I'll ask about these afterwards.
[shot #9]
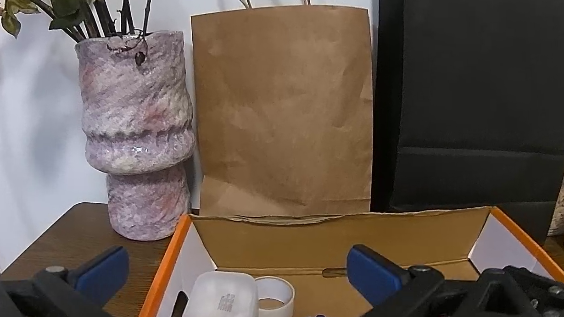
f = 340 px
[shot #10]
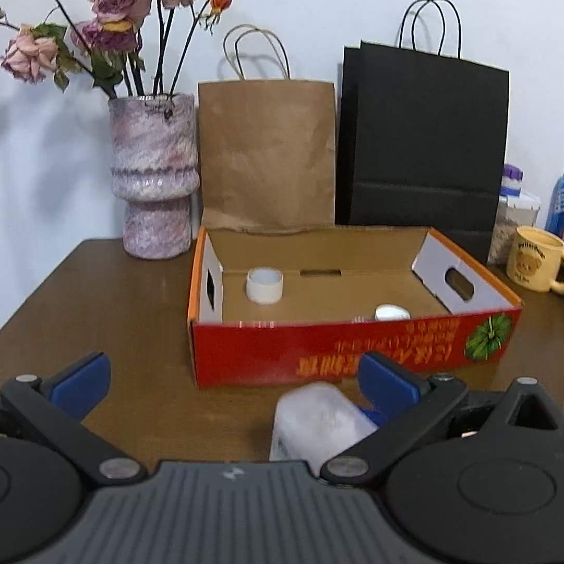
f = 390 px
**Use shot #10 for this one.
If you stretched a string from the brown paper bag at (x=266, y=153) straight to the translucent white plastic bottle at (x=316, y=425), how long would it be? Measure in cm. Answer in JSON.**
{"result_cm": 43.6}

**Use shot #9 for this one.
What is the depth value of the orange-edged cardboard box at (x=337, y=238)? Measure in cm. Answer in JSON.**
{"result_cm": 31.8}

